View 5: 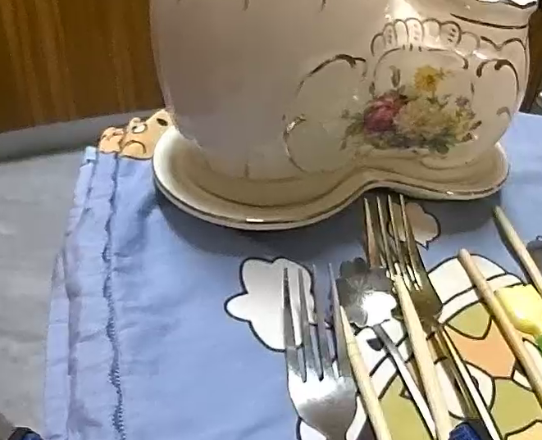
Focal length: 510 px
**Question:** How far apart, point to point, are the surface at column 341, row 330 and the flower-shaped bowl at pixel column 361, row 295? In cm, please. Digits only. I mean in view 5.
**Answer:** 2.0

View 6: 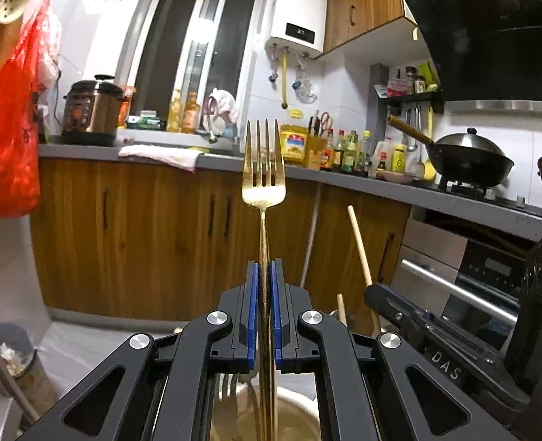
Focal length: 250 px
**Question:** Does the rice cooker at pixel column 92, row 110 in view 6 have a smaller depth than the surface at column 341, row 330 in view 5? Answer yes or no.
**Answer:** no

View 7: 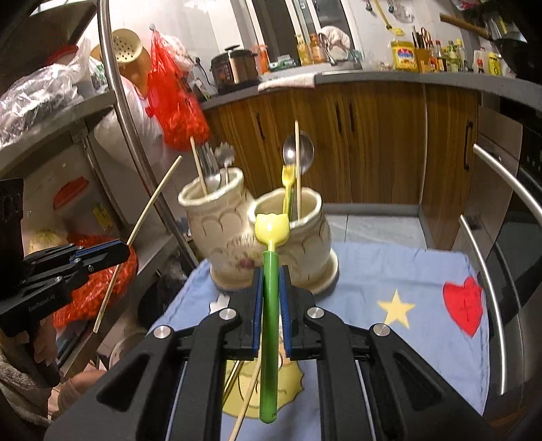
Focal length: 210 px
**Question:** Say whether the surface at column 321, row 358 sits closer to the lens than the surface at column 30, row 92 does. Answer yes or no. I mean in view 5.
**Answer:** yes

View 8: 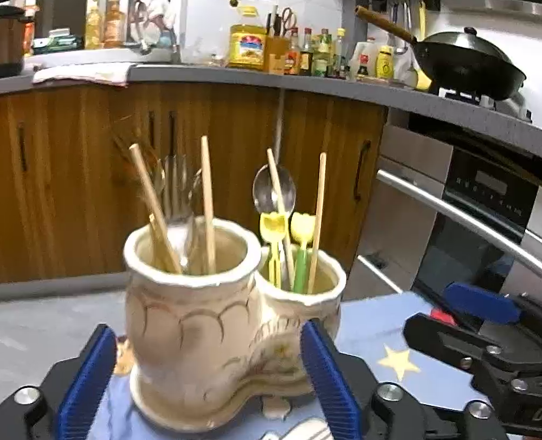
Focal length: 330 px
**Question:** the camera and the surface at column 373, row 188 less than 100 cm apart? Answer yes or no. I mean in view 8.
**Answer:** yes

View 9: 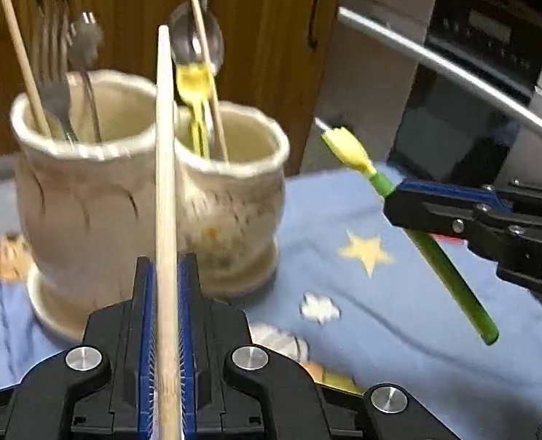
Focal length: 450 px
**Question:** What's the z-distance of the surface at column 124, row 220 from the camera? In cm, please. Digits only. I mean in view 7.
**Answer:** 69.7

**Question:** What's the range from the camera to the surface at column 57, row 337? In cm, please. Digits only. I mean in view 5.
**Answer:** 18.2

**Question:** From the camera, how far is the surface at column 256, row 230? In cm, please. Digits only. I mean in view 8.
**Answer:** 128.2

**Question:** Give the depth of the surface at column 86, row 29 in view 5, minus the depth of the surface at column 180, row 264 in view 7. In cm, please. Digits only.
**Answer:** 14.4

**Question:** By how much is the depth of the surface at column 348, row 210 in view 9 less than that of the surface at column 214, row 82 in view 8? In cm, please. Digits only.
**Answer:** 54.2

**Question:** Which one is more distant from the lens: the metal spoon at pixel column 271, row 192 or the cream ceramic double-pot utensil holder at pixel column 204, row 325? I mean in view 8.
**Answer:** metal spoon

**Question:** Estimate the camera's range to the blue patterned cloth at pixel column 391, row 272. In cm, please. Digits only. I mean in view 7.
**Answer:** 24.9

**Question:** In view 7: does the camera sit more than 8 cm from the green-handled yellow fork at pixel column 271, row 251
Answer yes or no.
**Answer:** yes

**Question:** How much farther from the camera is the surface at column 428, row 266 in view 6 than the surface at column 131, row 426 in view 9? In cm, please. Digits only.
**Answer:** 46.9

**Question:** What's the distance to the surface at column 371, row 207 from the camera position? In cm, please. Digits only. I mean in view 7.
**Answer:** 109.5

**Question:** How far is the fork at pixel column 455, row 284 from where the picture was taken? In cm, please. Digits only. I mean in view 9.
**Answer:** 20.5

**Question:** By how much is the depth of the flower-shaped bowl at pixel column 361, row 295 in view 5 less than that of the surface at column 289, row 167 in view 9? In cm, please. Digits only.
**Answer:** 77.2

